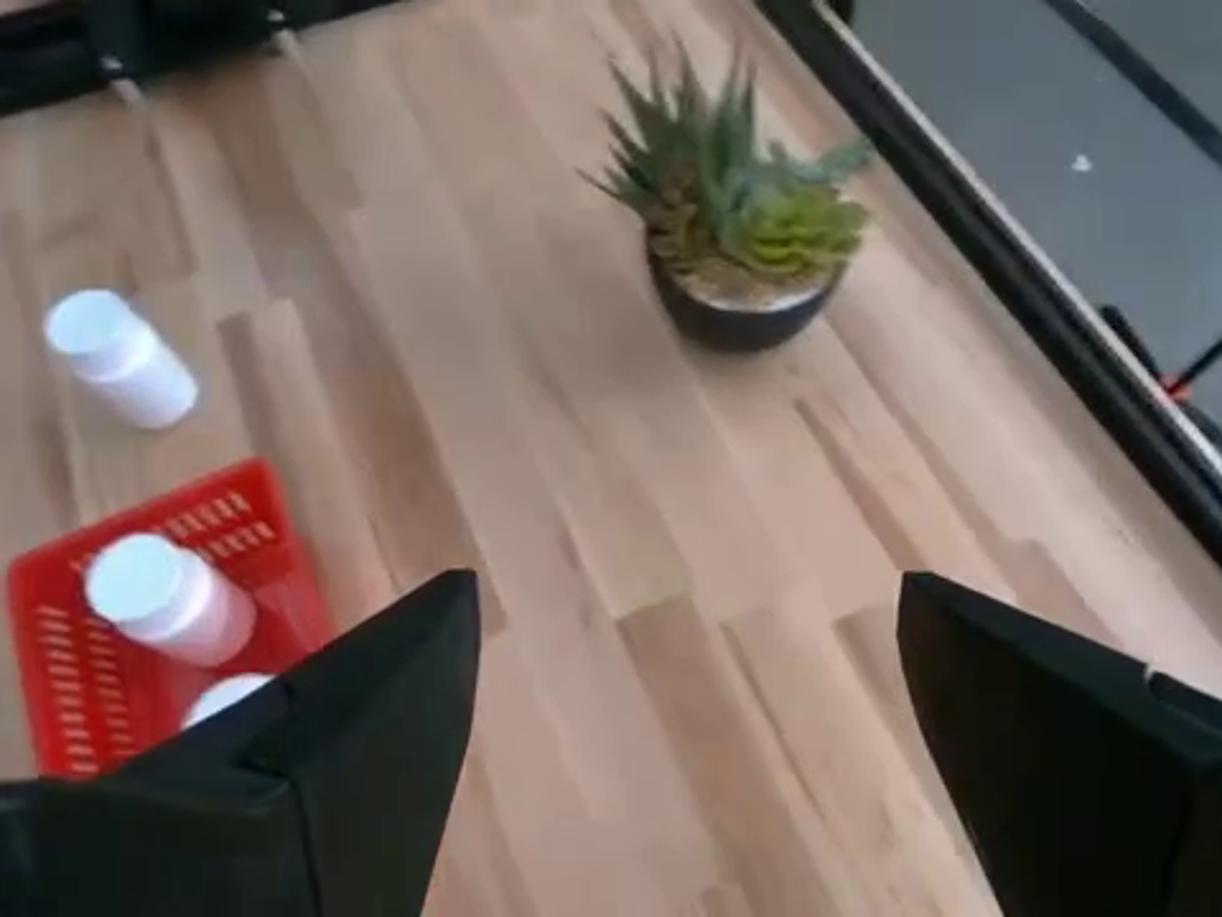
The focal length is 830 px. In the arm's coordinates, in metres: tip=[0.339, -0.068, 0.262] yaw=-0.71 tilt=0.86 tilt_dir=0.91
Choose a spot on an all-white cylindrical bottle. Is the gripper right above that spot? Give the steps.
All-white cylindrical bottle: at (108, 342)
Spot straight below the gripper: (682, 811)
Gap right in the picture ≈ -0.255 m
Gap up in the picture ≈ 0.189 m
Picture right, in the arm's axes = (cos(yaw), sin(yaw)) = (cos(-0.71), sin(-0.71)) = (0.758, -0.652)
Picture up, in the arm's axes = (-sin(yaw), cos(yaw)) = (0.652, 0.758)
Move = gap right · picture right + gap up · picture up = -0.255 · (0.758, -0.652) + 0.189 · (0.652, 0.758) = (-0.070, 0.310) m
Goal = tip + move = (0.339, -0.068) + (-0.070, 0.310) = (0.269, 0.242) m
Length of the move = √((-0.070)² + 0.310²) = 0.318 m
Lined up (within 0.02 m)? 0.318 ≥ 0.02, so no
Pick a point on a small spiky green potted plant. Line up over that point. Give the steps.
Small spiky green potted plant: at (752, 225)
Spot straight below the gripper: (682, 811)
Gap right in the picture ≈ 0.040 m
Gap up in the picture ≈ 0.249 m
Picture right, in the arm's axes = (cos(yaw), sin(yaw)) = (cos(-0.71), sin(-0.71)) = (0.758, -0.652)
Picture up, in the arm's axes = (-sin(yaw), cos(yaw)) = (0.652, 0.758)
Move = gap right · picture right + gap up · picture up = 0.040 · (0.758, -0.652) + 0.249 · (0.652, 0.758) = (0.193, 0.163) m
Goal = tip + move = (0.339, -0.068) + (0.193, 0.163) = (0.532, 0.095) m
Length of the move = √(0.193² + 0.163²) = 0.253 m
Lined up before the move (within 0.02 m)? 0.253 ≥ 0.02, so no
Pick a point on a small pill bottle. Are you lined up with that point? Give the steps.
Small pill bottle: at (159, 589)
Spot straight below the gripper: (682, 811)
Gap right in the picture ≈ -0.200 m
Gap up in the picture ≈ 0.072 m
Picture right, in the arm's axes = (cos(yaw), sin(yaw)) = (cos(-0.71), sin(-0.71)) = (0.758, -0.652)
Picture up, in the arm's axes = (-sin(yaw), cos(yaw)) = (0.652, 0.758)
Move = gap right · picture right + gap up · picture up = -0.200 · (0.758, -0.652) + 0.072 · (0.652, 0.758) = (-0.105, 0.185) m
Goal = tip + move = (0.339, -0.068) + (-0.105, 0.185) = (0.234, 0.117) m
Length of the move = √((-0.105)² + 0.185²) = 0.213 m
Lined up (within 0.02 m)? 0.213 ≥ 0.02, so no
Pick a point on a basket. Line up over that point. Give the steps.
Basket: at (108, 689)
Spot straight below the gripper: (682, 811)
Gap right in the picture ≈ -0.247 m
Gap up in the picture ≈ 0.046 m
Picture right, in the arm's axes = (cos(yaw), sin(yaw)) = (cos(-0.71), sin(-0.71)) = (0.758, -0.652)
Picture up, in the arm's axes = (-sin(yaw), cos(yaw)) = (0.652, 0.758)
Move = gap right · picture right + gap up · picture up = -0.247 · (0.758, -0.652) + 0.046 · (0.652, 0.758) = (-0.157, 0.196) m
Goal = tip + move = (0.339, -0.068) + (-0.157, 0.196) = (0.182, 0.128) m
Length of the move = √((-0.157)² + 0.196²) = 0.251 m
Lined up before the move (within 0.02 m)? 0.251 ≥ 0.02, so no
